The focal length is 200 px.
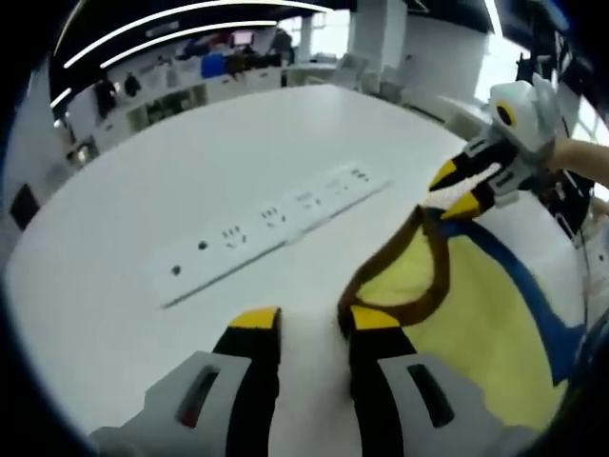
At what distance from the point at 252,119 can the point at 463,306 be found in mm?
477

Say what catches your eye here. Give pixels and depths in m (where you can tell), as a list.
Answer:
- round white table [190, 143]: 0.313 m
- brown neckline [434, 276]: 0.152 m
- long white socket strip [276, 214]: 0.198 m
- yellow garment [476, 313]

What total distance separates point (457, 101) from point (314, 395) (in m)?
2.858

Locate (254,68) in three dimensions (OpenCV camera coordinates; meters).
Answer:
(-0.584, -1.587, 1.562)

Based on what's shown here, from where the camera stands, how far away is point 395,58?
2701mm

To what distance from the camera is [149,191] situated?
218 millimetres

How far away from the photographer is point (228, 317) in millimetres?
128

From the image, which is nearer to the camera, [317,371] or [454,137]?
[317,371]

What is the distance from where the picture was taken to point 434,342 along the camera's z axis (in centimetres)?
11.1

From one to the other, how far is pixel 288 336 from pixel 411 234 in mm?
145

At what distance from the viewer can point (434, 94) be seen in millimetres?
3052

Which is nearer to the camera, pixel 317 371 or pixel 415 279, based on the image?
pixel 317 371

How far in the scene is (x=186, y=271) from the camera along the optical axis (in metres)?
0.148

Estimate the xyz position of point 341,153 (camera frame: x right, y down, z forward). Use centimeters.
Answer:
(4.5, -10.5, 29.1)

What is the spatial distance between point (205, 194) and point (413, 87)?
4887mm

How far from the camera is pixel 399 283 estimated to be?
148 mm

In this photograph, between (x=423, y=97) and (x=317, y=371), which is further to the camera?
(x=423, y=97)

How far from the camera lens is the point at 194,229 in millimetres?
180
